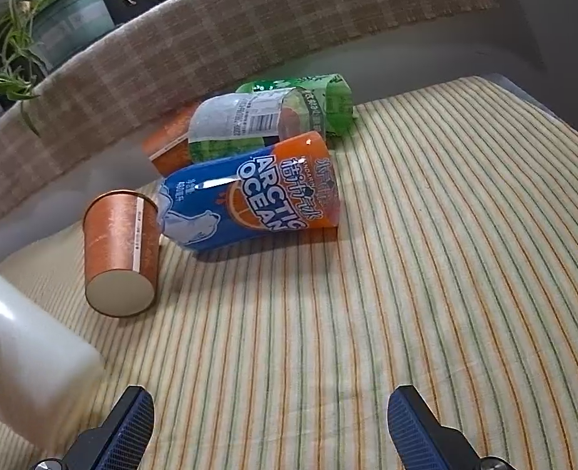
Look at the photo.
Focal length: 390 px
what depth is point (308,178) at I'd say 0.225 meters.
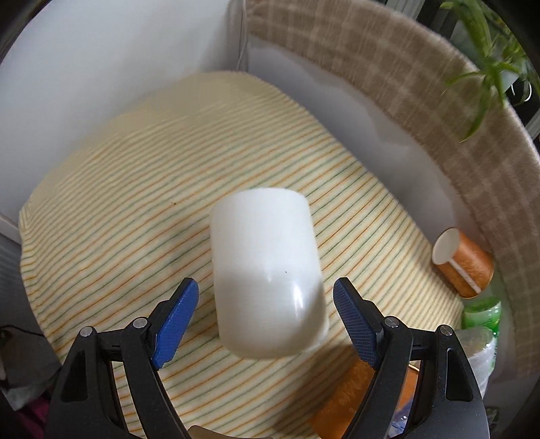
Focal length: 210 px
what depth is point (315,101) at I'd say 0.280 meters.
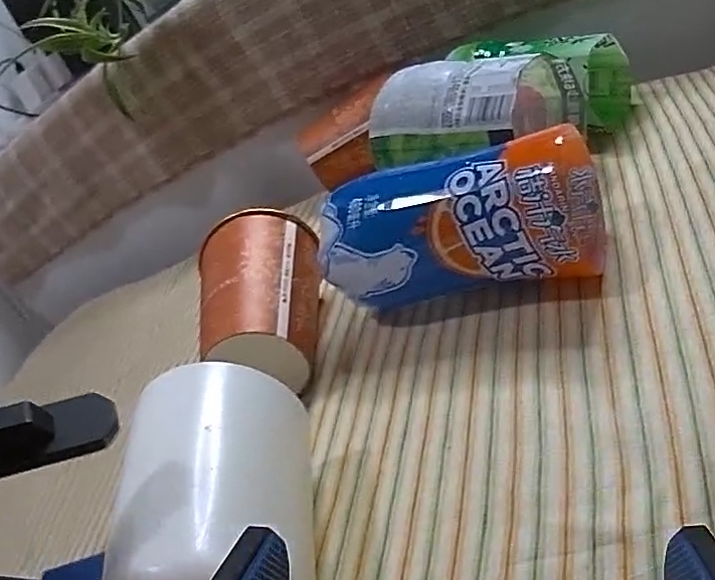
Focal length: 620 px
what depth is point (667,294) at I'd say 0.221 meters.
